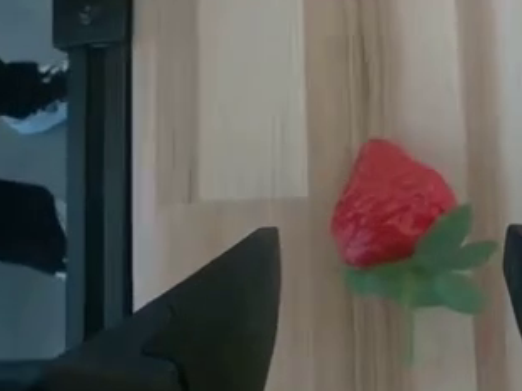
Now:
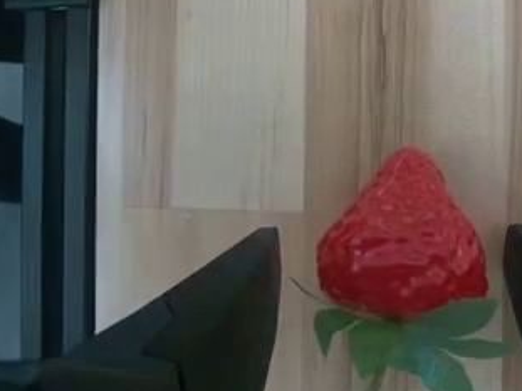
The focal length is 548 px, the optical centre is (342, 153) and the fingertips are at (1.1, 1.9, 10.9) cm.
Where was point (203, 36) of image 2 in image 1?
[221, 63]
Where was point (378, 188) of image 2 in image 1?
[368, 175]
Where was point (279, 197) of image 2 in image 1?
[288, 186]
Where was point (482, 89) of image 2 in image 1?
[444, 96]
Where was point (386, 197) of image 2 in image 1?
[375, 181]
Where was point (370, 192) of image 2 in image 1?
[362, 178]
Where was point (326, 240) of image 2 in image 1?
[330, 217]
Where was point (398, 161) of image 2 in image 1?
[381, 153]
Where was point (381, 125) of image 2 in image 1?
[368, 125]
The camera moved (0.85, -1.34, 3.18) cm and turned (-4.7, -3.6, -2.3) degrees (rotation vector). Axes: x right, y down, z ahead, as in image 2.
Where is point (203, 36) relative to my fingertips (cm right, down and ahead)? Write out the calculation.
Match in image 1: (221, 63)
Lens distortion: small
Corrected for the turn = (221, 63) rotated by (4.7, 3.6, 2.3) degrees = (260, 13)
Shift in x = 260 - 203 = 57 px
Pixels from centre = 260 - 342 = -82 px
Depth = (focal length * move right - pixels from centre * move ahead) / shift = (548 * 0.85 - (-82) * 3.18) / 57 = (465.8 - (-260.76)) / 57 = 726.56 / 57 = 12.7 cm
Right of the camera = (x - centre x) * depth / focal length = (203 - 342) * 12.7 / 548 = -3.2 cm
Down from the camera = (y - centre y) * depth / focal length = (36 - 153) * 12.7 / 548 = -2.7 cm
Offset = (right, down, depth) - fingertips = (-3.2, -2.7, 12.7) - (1.1, 1.9, 10.9) = (-4.3, -4.6, 1.8) cm
Between the fingers? no
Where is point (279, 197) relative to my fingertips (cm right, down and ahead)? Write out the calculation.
Match in image 1: (288, 186)
Lens distortion: small
Corrected for the turn = (288, 186) rotated by (4.7, 3.6, 2.3) degrees = (322, 139)
Shift in y = 139 - 197 = -58 px
Pixels from centre = 139 - 153 = -14 px
Depth = (focal length * move down - pixels from centre * move ahead) / shift = (548 * (-1.34) - (-14) * 3.18) / (-58) = (-734.32 - (-44.52)) / (-58) = -689.8 / (-58) = 11.9 cm
Right of the camera = (x - centre x) * depth / focal length = (279 - 342) * 11.9 / 548 = -1.4 cm
Down from the camera = (y - centre y) * depth / focal length = (197 - 153) * 11.9 / 548 = 1.0 cm
Offset = (right, down, depth) - fingertips = (-1.4, 1.0, 11.9) - (1.1, 1.9, 10.9) = (-2.5, -0.9, 1.0) cm
Between the fingers? maybe
